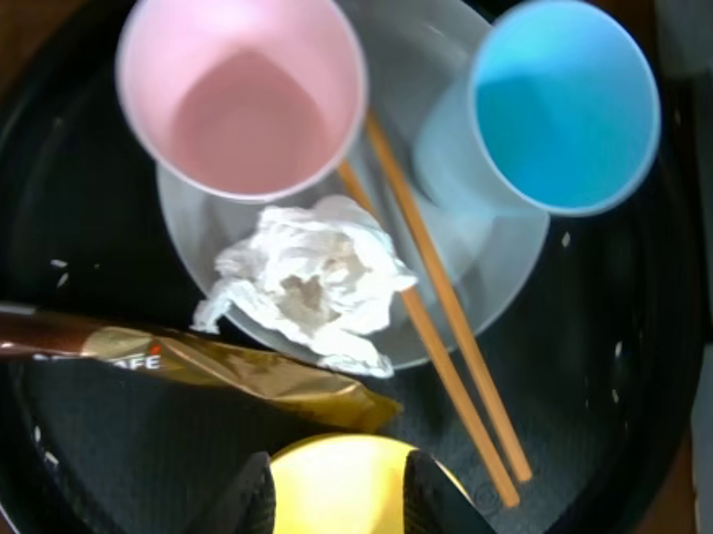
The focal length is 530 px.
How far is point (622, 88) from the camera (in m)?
0.204
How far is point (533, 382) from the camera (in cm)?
28.3
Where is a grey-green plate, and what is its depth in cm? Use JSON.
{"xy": [505, 258], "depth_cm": 26.8}
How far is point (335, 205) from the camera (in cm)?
23.0
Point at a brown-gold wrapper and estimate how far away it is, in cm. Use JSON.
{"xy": [174, 357], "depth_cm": 22.6}
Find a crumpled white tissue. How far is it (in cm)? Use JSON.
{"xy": [307, 284], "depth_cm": 23.4}
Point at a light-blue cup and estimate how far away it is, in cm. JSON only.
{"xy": [562, 106], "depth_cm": 22.3}
